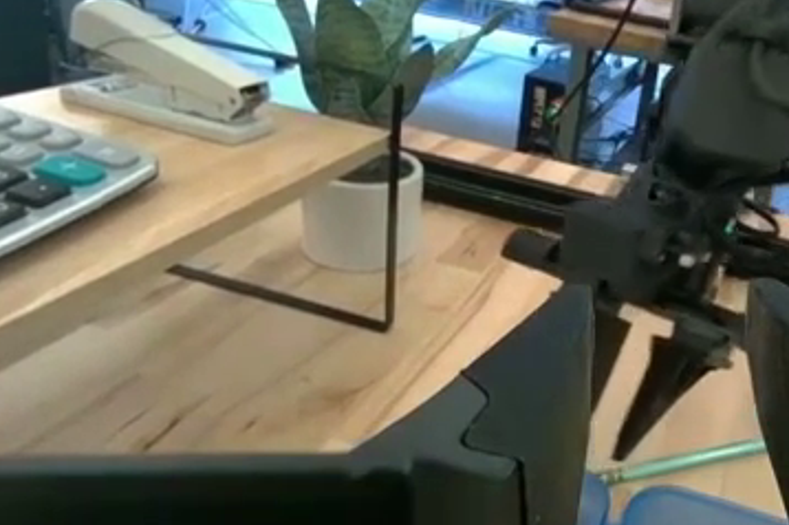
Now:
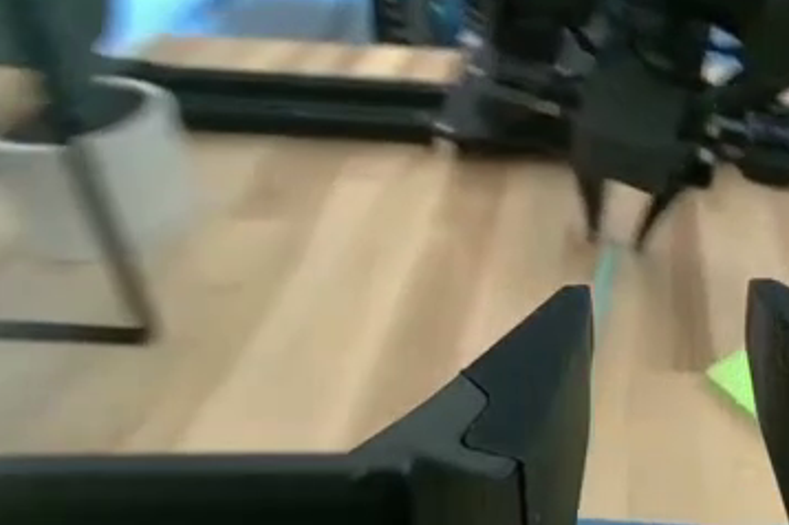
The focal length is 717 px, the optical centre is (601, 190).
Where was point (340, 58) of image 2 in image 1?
[526, 164]
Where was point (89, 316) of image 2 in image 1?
[354, 307]
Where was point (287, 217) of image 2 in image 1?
[482, 271]
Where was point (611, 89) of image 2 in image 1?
moved
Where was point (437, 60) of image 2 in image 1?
[600, 178]
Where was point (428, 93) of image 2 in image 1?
[594, 202]
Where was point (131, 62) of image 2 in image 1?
hidden
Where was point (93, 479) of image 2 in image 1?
on the gripper
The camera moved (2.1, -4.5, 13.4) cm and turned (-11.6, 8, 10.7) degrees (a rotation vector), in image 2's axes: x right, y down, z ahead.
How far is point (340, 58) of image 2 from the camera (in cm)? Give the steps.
Same point in image 1: (526, 164)
Lens distortion: small
Without the rotation = (526, 164) rotated by (11.6, -8, -10.7) degrees = (402, 39)
Parallax in x = 402 − 340 = 62 px
Pixels from centre = 402 − 601 = -199 px
Depth = (focal length × move right − pixels from centre × move ahead) / parallax = (717 × 2.1 − (-199) × 13.4) / 62 = (1505.7 − (-2666.6)) / 62 = 4172.3 / 62 = 67.3 cm
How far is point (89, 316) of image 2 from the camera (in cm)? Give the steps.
Same point in image 1: (354, 307)
Lens distortion: too large to triangulate
Estimated depth ≈ 37.7 cm
